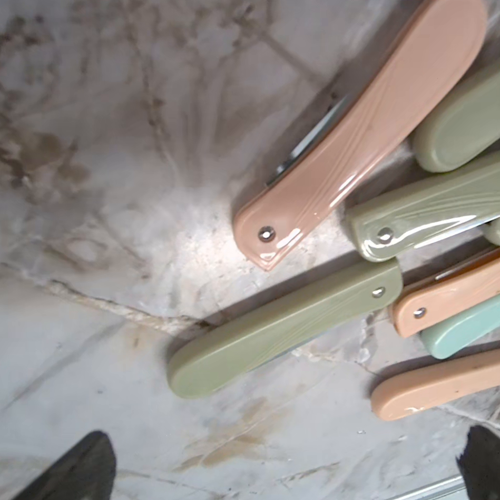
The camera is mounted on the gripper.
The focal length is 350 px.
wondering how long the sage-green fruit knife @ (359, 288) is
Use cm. 9.6 centimetres
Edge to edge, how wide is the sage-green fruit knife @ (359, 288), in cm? 2.0 centimetres
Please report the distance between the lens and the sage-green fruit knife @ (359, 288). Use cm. 13.5 centimetres
